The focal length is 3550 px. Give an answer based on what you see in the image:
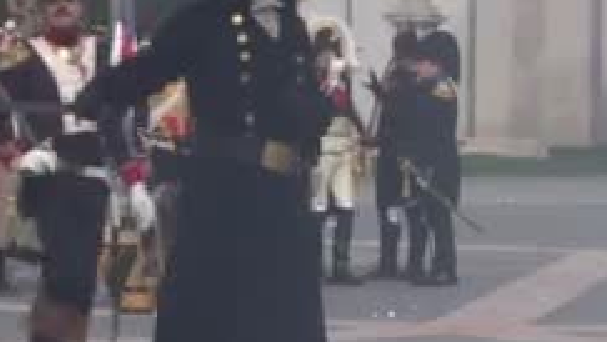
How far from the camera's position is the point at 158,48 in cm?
1078

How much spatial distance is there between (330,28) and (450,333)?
213 inches

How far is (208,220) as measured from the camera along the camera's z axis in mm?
10649

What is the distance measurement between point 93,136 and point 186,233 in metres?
2.81

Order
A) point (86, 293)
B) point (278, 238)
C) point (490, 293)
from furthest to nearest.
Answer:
point (490, 293) > point (86, 293) > point (278, 238)

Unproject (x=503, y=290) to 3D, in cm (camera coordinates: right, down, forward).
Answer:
(116, 70, 2062)

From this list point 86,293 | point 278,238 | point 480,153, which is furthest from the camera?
point 480,153

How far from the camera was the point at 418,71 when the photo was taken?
73.2 ft

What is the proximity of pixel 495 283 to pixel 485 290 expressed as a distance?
66cm

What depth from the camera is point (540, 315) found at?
18.6m

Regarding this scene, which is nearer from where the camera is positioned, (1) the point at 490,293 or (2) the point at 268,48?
(2) the point at 268,48

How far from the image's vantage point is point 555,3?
52.1m

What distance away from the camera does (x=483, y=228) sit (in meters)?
27.7

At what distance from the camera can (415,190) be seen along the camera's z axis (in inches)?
873

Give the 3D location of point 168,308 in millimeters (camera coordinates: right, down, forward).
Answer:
(-403, 411, 10620)

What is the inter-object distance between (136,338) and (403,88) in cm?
526

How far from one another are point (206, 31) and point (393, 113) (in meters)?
11.8

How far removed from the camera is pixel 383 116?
22.7m

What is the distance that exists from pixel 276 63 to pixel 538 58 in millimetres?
41529

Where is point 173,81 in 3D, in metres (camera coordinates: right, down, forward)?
(-0.40, -0.28, 10.86)

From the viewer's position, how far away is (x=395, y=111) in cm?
2253

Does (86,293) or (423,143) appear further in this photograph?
(423,143)

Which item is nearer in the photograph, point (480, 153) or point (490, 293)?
point (490, 293)
